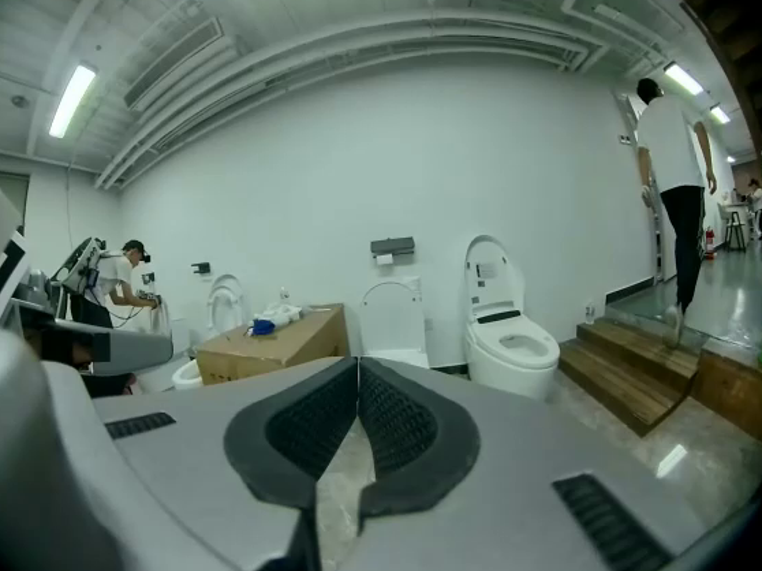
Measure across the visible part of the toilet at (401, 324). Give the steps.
Real span ~ 36.3 cm
Opposite edges: (360, 329), (424, 322)
Apparent span = sqrt((424 - 360)**2 + (329 - 322)**2) = 64 px
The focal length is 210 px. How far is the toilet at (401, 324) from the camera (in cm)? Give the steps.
Distance from the camera = focal length * real span / apparent span = 210 * 36.3 / 64 = 119.1 cm
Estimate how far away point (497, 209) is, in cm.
126.7
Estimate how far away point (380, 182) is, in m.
1.40
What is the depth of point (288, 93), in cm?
149.7
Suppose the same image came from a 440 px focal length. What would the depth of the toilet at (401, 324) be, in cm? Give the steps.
Distance from the camera = focal length * real span / apparent span = 440 * 36.3 / 64 = 249.6 cm
